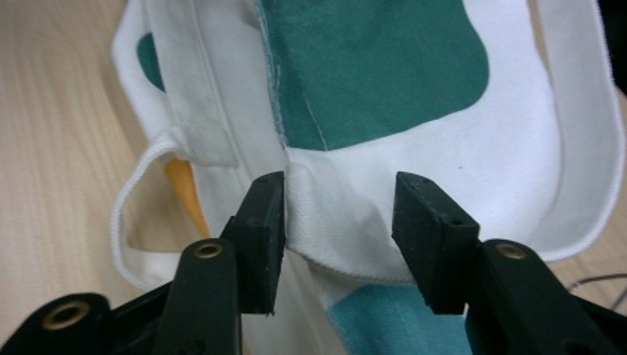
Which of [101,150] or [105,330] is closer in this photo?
[105,330]

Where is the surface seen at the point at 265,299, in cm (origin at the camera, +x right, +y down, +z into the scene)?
(-1.1, 2.8, 7.4)

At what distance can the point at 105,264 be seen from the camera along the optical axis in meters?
0.153

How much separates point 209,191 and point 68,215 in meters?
0.069

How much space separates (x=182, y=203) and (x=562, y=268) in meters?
0.266

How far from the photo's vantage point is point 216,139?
0.174m

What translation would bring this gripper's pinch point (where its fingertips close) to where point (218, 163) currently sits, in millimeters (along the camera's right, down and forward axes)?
(-58, -14, 55)

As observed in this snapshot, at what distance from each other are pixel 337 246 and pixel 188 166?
0.319ft

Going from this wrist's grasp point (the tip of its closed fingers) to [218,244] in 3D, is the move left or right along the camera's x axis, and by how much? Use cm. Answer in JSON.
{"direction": "left", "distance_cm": 2.9}

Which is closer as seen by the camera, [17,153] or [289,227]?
[289,227]

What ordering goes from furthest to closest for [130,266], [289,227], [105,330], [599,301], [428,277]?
1. [599,301]
2. [130,266]
3. [289,227]
4. [428,277]
5. [105,330]

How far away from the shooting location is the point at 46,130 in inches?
6.72

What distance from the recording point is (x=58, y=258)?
0.148 m

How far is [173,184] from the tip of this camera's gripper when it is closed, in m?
0.095

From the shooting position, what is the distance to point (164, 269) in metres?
0.159

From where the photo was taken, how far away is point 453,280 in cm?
7.3

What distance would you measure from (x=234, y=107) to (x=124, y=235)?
90 mm

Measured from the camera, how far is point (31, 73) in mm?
182

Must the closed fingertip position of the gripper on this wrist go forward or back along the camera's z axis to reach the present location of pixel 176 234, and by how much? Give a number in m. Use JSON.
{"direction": "forward", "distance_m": 0.055}

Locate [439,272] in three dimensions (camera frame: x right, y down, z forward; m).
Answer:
(0.029, 0.022, 0.073)

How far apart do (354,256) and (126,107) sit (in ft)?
0.542

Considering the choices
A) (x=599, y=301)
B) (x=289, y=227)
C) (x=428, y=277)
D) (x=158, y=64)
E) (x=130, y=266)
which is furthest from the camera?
(x=599, y=301)

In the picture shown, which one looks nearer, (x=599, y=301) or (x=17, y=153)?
(x=17, y=153)

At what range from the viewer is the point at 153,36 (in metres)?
0.183

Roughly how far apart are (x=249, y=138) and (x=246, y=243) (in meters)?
0.120

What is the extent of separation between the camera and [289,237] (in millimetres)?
97

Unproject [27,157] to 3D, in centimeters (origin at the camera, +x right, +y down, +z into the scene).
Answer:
(-14.6, -1.0, 16.3)
